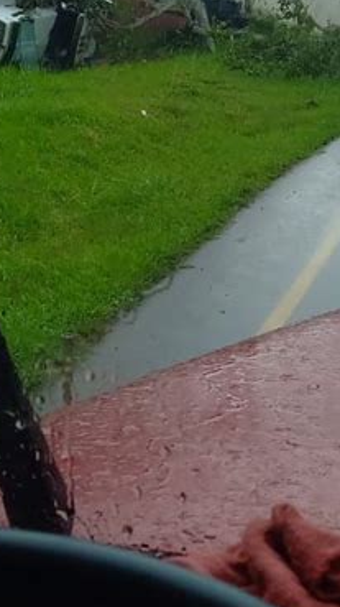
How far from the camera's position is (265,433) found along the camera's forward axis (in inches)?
107

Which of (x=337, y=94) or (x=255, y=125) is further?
(x=337, y=94)

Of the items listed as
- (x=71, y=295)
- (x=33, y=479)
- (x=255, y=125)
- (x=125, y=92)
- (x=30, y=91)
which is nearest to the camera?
(x=33, y=479)

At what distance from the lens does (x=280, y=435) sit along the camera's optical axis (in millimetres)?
2704

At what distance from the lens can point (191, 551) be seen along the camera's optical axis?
213cm

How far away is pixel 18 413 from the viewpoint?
200 centimetres

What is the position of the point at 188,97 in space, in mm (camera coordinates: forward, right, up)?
(15548, 210, 2419)

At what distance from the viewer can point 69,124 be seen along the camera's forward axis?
1128 centimetres

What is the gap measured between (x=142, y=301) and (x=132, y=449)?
18.6 feet

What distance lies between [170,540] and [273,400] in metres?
0.76

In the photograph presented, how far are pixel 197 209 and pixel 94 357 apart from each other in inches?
176

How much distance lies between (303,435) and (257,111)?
15.9 metres

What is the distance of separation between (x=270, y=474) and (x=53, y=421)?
0.71 m

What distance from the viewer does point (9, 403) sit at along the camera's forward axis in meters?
1.99

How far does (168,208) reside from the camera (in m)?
11.0

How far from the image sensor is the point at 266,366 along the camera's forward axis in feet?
10.6

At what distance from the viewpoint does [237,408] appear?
2900 mm

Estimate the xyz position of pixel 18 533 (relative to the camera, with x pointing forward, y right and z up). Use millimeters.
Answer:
(1095, -121, -183)

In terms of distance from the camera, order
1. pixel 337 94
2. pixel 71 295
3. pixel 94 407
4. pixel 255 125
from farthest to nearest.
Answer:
1. pixel 337 94
2. pixel 255 125
3. pixel 71 295
4. pixel 94 407

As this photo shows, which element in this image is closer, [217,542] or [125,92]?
[217,542]

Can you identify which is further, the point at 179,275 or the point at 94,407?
the point at 179,275

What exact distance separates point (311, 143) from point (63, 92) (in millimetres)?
5964

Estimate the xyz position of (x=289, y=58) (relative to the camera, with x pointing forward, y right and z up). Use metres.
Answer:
(23.06, 2.11, 4.30)
